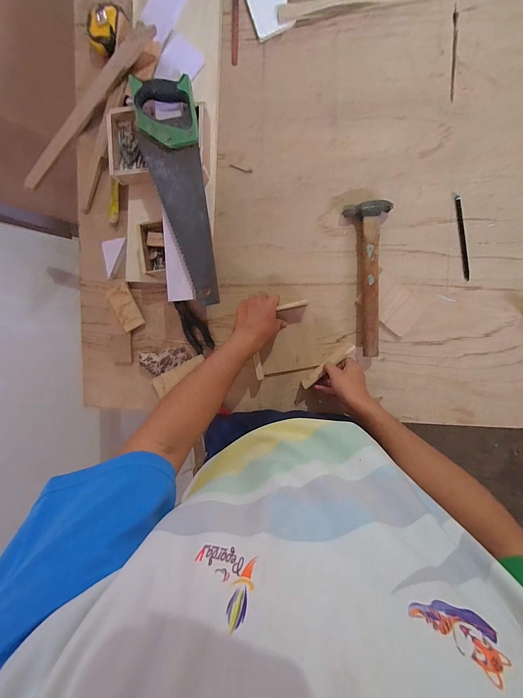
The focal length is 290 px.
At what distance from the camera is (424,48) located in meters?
0.57

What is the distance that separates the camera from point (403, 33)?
1.882 feet

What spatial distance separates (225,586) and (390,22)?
0.93m

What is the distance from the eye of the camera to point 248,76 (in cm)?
62.2

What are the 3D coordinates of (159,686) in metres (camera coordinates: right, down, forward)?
(-0.051, 0.170, 0.147)

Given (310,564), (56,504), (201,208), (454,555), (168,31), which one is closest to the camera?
(310,564)

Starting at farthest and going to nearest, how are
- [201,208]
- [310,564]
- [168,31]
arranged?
[168,31] → [201,208] → [310,564]

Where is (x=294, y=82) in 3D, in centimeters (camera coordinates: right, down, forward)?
(7.0, -56.0, 61.5)

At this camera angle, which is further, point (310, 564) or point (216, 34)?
point (216, 34)

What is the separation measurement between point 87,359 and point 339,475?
0.63m

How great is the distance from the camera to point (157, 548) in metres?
0.22

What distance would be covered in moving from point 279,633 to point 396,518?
0.15 meters

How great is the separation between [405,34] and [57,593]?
37.96 inches

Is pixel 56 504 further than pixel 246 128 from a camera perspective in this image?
No

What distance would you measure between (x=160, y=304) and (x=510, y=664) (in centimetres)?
68.8

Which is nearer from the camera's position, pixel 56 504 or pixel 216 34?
pixel 56 504

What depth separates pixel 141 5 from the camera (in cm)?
61.1

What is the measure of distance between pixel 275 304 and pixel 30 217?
1.03m

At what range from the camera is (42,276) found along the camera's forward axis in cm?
105.0

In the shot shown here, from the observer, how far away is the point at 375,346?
1.909 feet

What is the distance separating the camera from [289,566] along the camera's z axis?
0.699 ft

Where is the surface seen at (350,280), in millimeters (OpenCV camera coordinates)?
(188, -143, 615)

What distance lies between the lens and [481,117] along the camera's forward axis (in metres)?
0.57
